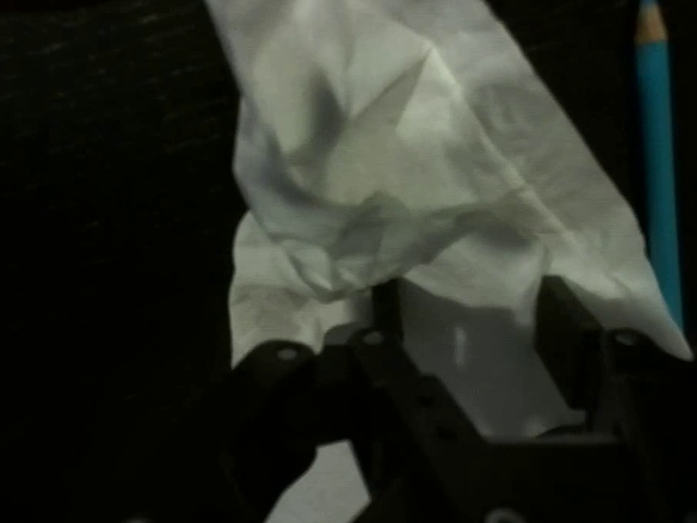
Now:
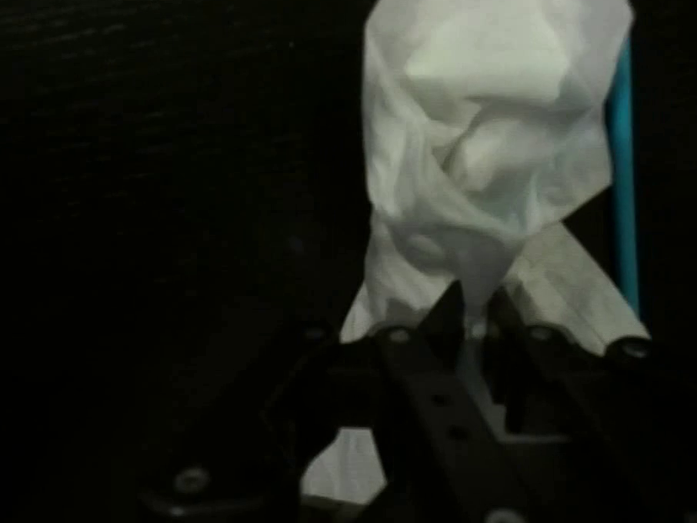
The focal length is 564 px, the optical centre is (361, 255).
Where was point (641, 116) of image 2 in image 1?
[682, 174]
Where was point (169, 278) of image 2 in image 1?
[132, 394]
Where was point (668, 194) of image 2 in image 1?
out of view
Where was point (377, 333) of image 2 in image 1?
on the gripper
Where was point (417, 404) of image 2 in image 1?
on the gripper
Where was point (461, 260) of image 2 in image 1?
moved
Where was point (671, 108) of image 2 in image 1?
out of view
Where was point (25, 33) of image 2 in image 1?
out of view
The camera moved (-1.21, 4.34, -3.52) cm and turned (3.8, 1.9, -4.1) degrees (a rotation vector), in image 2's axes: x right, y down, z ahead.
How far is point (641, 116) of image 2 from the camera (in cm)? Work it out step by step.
Match in image 1: (682, 174)
Lens distortion: small
Without the rotation = (682, 174) rotated by (-3.8, -1.9, 4.1) degrees = (659, 235)
Disparity in y = 235 - 116 = 119 px
Pixels from centre = 235 - 255 = -20 px
Depth = (focal length · move down - pixels from centre · move ahead) / disparity = (564 · 4.34 - (-20) · (-3.52)) / 119 = (2447.76 - 70.4) / 119 = 2377.36 / 119 = 20.0 cm
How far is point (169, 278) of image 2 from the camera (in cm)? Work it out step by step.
Match in image 1: (132, 394)
Lens distortion: small
Without the rotation = (132, 394) rotated by (-3.8, -1.9, 4.1) degrees = (94, 419)
Disparity in y = 419 - 278 = 141 px
Pixels from centre = 419 - 255 = 164 px
Depth = (focal length · move down - pixels from centre · move ahead) / disparity = (564 · 4.34 - 164 · (-3.52)) / 141 = (2447.76 - (-577.28)) / 141 = 3025.04 / 141 = 21.5 cm
